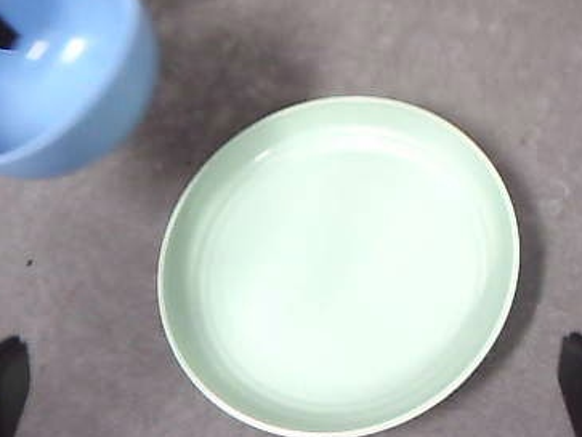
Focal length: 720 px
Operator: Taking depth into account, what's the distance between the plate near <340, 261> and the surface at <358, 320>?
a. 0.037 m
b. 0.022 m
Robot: a
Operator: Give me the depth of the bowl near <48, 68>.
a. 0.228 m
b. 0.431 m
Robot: b
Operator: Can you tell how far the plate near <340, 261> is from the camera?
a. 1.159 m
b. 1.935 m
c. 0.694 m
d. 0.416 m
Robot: d
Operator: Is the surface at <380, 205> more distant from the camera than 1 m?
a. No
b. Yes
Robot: a
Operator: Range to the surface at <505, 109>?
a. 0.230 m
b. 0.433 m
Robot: b
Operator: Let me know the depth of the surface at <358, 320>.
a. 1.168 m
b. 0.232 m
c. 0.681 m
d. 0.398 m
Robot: d
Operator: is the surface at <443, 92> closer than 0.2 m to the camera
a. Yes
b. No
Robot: b
